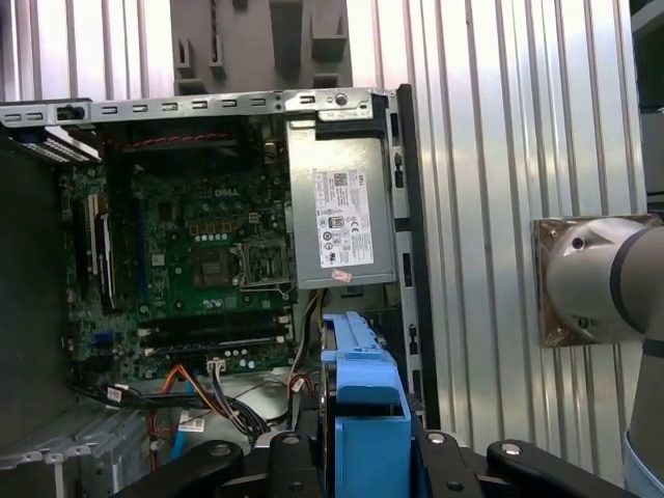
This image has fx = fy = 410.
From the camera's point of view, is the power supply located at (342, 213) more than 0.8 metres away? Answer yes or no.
no
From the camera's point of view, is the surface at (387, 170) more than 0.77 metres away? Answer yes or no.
no
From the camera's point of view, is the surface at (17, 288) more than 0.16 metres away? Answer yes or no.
yes
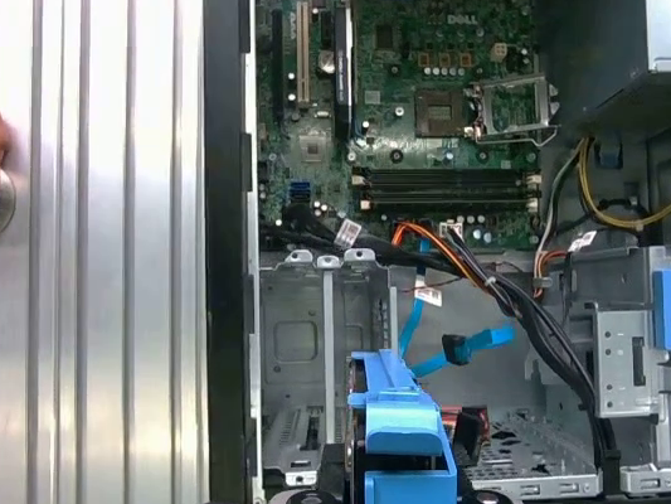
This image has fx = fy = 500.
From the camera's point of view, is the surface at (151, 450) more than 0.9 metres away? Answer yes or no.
no
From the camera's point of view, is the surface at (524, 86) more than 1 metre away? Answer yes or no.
no
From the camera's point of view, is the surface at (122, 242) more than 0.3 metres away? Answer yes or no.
yes
